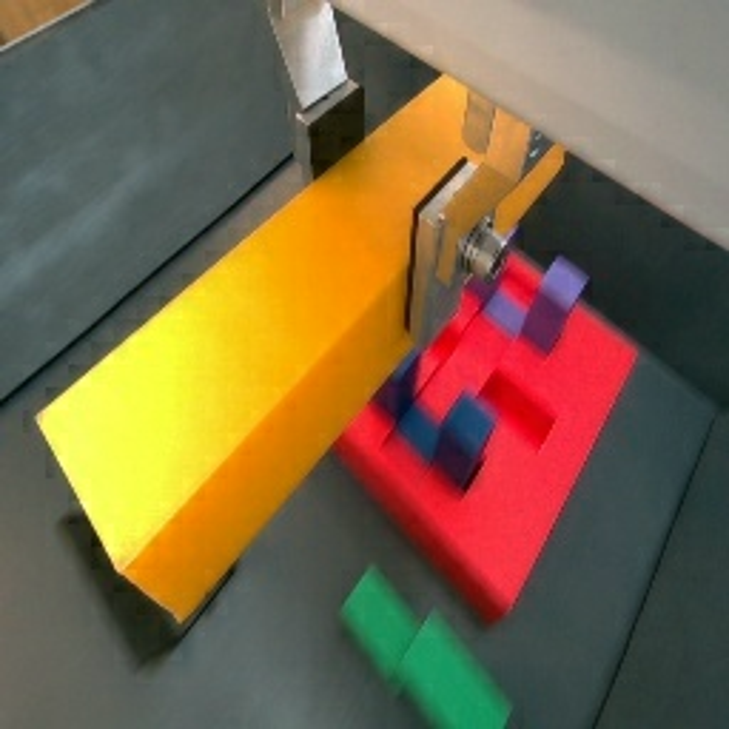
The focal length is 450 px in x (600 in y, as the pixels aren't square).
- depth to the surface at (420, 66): 52.7 centimetres
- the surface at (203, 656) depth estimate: 35.7 centimetres
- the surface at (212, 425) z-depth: 10.3 centimetres
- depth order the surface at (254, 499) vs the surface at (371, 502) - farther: The surface at (371, 502)
